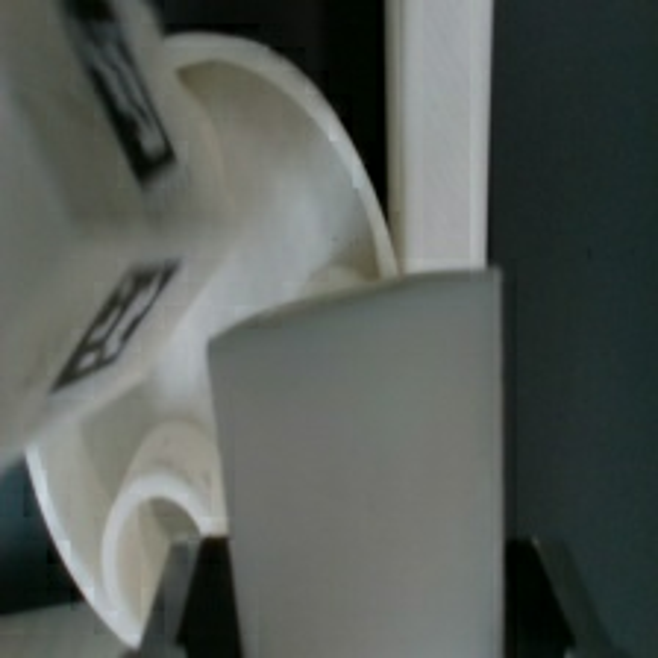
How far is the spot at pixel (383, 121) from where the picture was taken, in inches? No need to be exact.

Approximately 5 in.

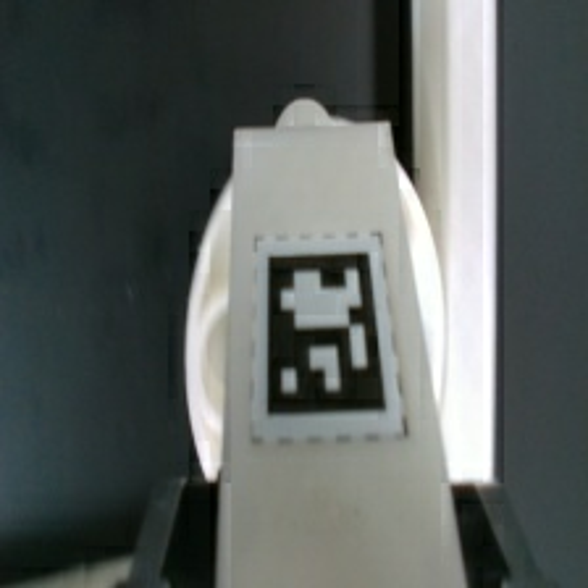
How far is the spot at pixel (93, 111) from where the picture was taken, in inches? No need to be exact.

Approximately 7 in.

